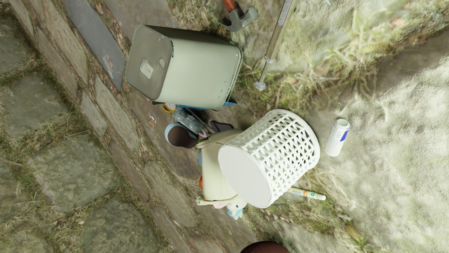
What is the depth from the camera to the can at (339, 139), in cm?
72.5
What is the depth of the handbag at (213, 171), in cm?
101.0
